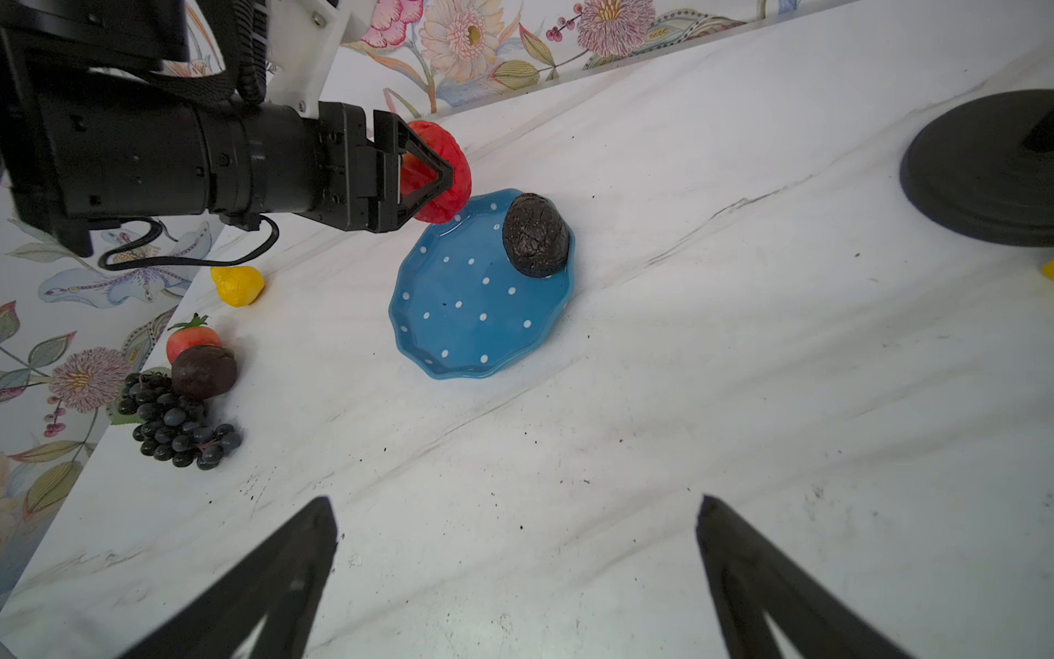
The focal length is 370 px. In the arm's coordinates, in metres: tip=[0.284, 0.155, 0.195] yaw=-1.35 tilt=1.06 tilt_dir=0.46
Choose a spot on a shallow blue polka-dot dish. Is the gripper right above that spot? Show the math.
Shallow blue polka-dot dish: at (456, 319)
Where the gripper would land: (623, 545)
Error right in the image ≈ -0.132 m
Error up in the image ≈ 0.177 m
Image right, in the arm's axes = (cos(yaw), sin(yaw)) = (cos(-1.35), sin(-1.35)) = (0.219, -0.976)
Image up, in the arm's axes = (-sin(yaw), cos(yaw)) = (0.976, 0.219)
Move = error right × image right + error up × image up = -0.132 × (0.219, -0.976) + 0.177 × (0.976, 0.219) = (0.144, 0.168) m
New position = tip + move = (0.284, 0.155) + (0.144, 0.168) = (0.428, 0.323) m
Length of the move = √(0.144² + 0.168²) = 0.221 m
Lined up (within 0.02 m)? 0.221 ≥ 0.02, so no
